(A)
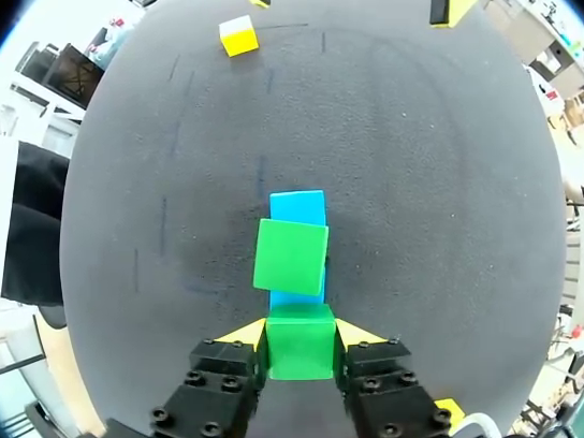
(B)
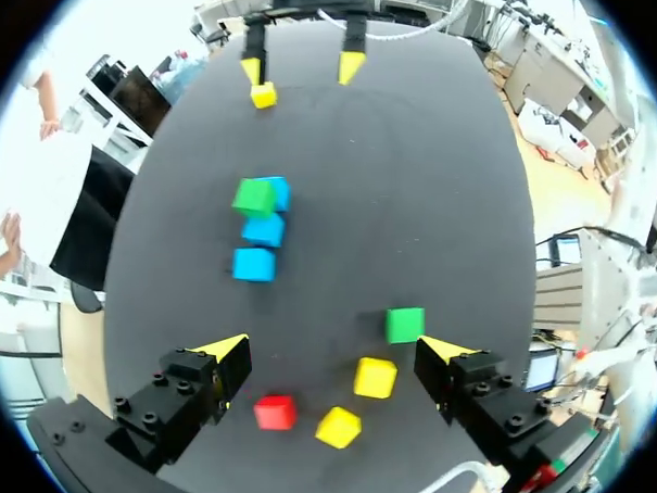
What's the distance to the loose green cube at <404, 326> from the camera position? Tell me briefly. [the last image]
0.19 meters from the camera.
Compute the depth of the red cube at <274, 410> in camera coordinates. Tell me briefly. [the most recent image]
About 0.18 meters from the camera.
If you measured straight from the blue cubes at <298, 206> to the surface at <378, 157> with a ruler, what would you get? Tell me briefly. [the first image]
About 0.08 meters apart.
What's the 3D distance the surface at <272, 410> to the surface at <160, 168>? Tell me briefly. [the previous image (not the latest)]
roughly 0.23 meters
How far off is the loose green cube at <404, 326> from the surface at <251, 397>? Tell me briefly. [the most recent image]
I get 0.19 meters.
